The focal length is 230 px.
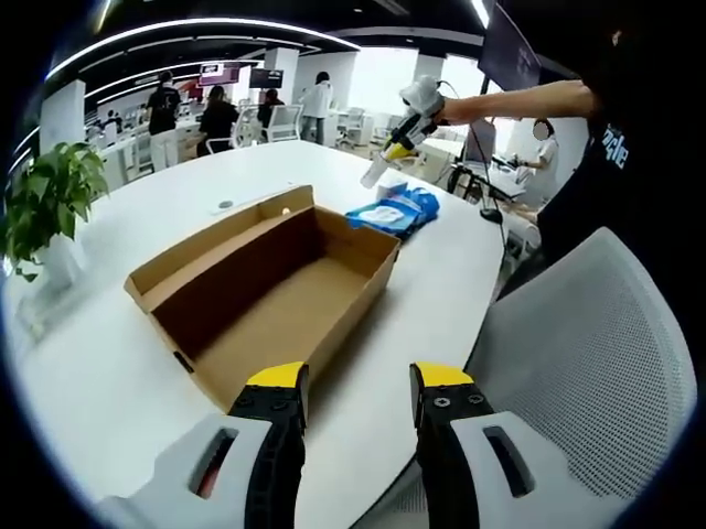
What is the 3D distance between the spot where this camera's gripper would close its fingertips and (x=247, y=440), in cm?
8.3

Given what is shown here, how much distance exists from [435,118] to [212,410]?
1.906 feet

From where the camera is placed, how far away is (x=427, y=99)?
0.349 m

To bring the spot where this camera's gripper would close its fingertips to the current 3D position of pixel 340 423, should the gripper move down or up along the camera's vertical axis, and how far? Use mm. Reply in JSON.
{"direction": "down", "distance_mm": 118}

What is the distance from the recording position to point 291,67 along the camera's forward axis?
4.363 m

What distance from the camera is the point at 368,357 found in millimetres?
272

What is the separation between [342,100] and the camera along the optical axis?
4517 millimetres

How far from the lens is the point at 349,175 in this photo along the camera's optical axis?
76.6cm

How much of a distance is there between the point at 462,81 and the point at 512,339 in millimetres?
5177

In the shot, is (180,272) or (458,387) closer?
(458,387)

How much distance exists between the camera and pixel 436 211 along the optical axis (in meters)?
0.608

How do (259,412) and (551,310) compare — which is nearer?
(259,412)

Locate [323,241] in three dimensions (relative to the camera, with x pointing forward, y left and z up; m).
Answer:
(0.385, 0.063, 0.035)

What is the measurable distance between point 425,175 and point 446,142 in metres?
0.654

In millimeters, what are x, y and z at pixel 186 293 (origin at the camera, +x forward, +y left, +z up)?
(197, 187, -33)

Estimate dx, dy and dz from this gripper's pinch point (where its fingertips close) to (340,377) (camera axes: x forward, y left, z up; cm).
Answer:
(12.1, 2.2, -8.2)

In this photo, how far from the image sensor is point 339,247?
37.7 centimetres

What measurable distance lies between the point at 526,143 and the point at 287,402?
446.1 centimetres

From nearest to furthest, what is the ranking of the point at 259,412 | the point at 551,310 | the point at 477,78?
1. the point at 259,412
2. the point at 551,310
3. the point at 477,78

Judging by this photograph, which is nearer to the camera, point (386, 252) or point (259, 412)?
point (259, 412)

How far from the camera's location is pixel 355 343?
0.285m

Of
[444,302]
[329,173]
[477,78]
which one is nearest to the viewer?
[444,302]

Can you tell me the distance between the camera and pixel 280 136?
2.689 meters

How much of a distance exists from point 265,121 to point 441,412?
138.89 inches

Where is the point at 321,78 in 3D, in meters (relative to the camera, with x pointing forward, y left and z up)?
(2.727, 0.620, 2.836)

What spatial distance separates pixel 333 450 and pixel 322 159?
95.3 cm

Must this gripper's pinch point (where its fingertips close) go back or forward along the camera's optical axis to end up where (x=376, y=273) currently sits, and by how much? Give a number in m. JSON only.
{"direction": "forward", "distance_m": 0.142}
